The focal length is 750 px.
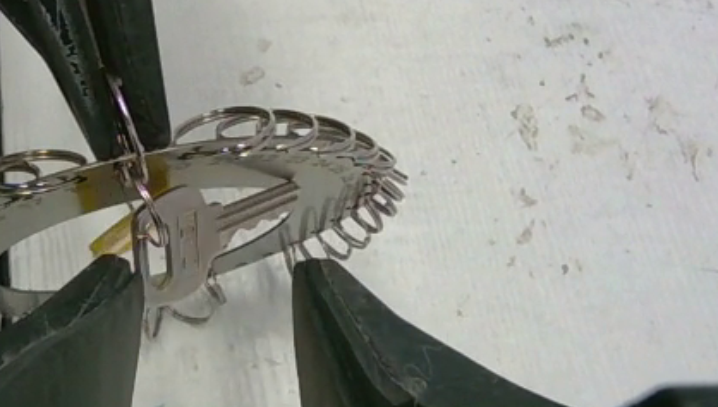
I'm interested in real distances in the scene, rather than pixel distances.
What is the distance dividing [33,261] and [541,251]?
207mm

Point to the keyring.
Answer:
[6, 220]

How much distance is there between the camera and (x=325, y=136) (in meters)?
0.17

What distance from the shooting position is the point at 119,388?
0.12 metres

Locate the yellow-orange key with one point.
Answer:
(110, 237)

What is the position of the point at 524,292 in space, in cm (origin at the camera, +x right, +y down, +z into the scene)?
(6.5, 3.6, 31.9)

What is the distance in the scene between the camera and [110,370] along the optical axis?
114mm

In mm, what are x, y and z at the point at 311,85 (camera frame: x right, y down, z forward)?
(-22, -52, 329)

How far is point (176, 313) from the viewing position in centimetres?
28.3

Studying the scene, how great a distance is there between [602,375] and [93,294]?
0.818 ft

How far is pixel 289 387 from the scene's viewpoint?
284mm

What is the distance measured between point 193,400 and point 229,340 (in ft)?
0.09

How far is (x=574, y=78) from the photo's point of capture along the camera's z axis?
0.36m

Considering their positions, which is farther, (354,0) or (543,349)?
(354,0)

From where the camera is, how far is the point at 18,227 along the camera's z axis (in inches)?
5.80

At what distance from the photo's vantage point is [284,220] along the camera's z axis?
182mm

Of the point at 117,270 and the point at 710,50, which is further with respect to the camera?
the point at 710,50

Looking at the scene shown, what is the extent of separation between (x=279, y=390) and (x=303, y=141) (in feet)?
0.48

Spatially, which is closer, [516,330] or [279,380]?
[279,380]
